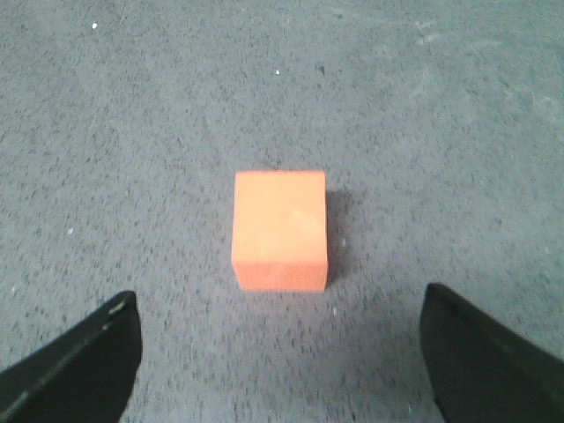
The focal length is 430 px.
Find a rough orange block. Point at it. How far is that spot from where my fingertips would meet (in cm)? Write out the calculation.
Where the fingertips would meet: pixel (290, 320), depth ≈ 11.7 cm
Rough orange block: pixel (278, 216), depth ≈ 27.6 cm
Ahead = object depth - fingertip depth = 27.6 - 11.7 = 15.9 cm
Right of the fingertips ≈ -0.3 cm
Down from the fingertips ≈ -2.2 cm
Distance = √(ahead² + right² + down²) = √(15.9² + (-0.3)² + (-2.2)²) = 16.1 cm
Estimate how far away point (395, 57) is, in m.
0.423
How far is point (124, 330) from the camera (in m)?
0.100
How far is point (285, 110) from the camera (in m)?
0.396
